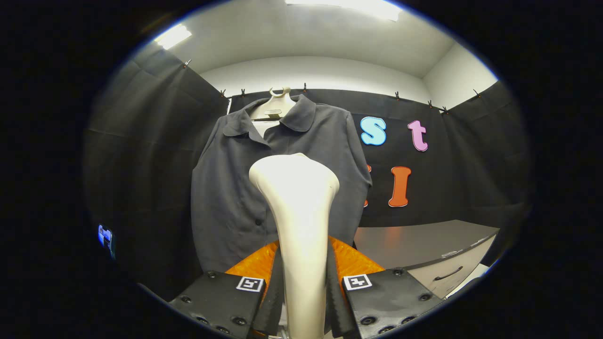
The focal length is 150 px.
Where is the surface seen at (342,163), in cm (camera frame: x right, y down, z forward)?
(8.2, -3.1, 34.0)

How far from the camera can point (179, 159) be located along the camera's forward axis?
0.696 metres

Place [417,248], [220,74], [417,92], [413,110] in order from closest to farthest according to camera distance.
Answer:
[417,248]
[413,110]
[417,92]
[220,74]

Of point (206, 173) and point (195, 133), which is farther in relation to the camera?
point (195, 133)

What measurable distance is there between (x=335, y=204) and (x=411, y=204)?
3.255 ft

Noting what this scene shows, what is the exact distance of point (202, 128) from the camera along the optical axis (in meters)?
0.904

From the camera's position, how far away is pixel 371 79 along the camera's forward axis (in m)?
1.317

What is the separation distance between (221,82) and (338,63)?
1.634m

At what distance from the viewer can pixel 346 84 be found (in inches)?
51.83

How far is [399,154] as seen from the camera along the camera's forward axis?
99.1cm

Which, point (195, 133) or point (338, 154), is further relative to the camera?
point (195, 133)

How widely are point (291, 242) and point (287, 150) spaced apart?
0.277 metres

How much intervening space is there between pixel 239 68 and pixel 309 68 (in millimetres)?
1108

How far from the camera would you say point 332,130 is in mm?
365

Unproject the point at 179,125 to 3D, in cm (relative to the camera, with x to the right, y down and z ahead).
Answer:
(-77.9, -35.5, 66.1)

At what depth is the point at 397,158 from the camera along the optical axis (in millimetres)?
991

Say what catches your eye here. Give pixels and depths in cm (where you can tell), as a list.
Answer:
- steamer [297,212]: 12.0 cm
- shirt [235,182]: 34.4 cm
- hanger [279,101]
- counter [424,245]: 27.9 cm

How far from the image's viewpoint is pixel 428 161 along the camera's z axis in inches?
37.36
